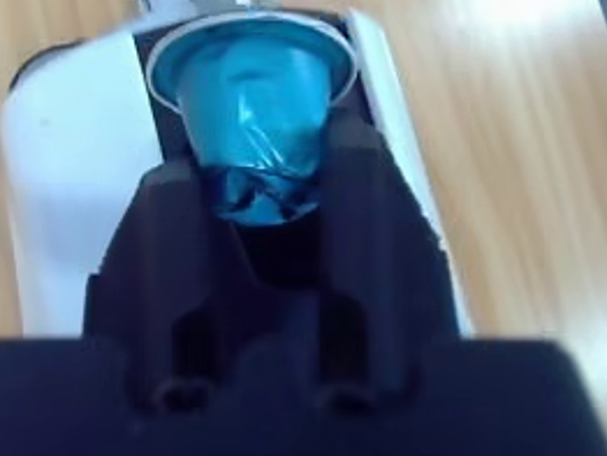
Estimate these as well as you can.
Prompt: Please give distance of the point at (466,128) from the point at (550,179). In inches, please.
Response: Around 2.7 inches, point to point.

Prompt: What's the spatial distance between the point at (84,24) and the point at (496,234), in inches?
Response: Roughly 10.6 inches in a straight line.

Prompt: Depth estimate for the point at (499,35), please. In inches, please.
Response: Approximately 17.9 inches.

